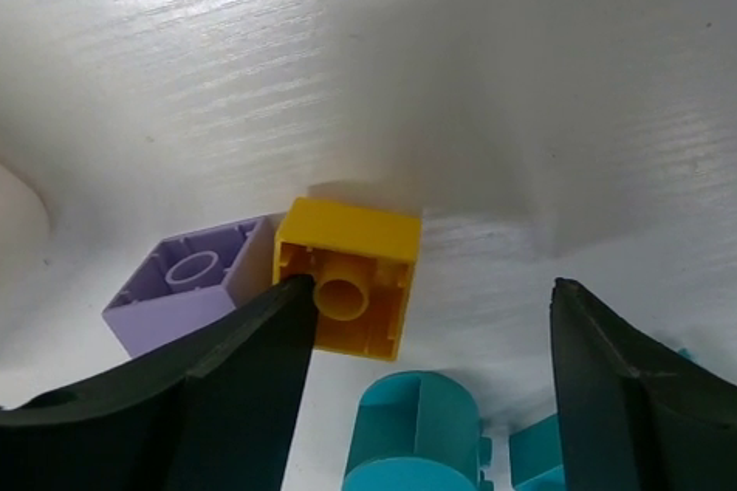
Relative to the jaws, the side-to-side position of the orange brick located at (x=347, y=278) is 1.7 cm to the left.
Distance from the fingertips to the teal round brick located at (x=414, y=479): 5.2 cm.
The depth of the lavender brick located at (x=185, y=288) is 13.8 cm.
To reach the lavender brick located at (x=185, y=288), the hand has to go left.
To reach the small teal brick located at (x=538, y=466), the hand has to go right.
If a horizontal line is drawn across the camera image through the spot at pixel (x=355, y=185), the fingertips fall below it.
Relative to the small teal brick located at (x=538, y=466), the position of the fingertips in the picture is higher.
